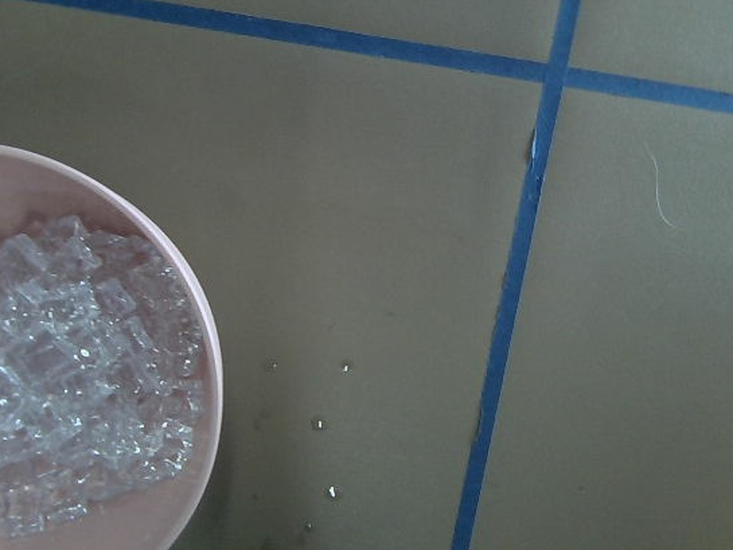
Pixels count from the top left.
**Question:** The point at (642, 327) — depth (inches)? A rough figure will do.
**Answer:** 14 in

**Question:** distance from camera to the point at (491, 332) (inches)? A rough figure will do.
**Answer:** 14 in

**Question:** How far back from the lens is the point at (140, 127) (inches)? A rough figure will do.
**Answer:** 13 in

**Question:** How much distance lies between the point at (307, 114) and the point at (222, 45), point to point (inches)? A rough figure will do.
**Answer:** 2 in

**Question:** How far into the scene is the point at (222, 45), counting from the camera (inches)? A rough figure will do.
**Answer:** 13 in

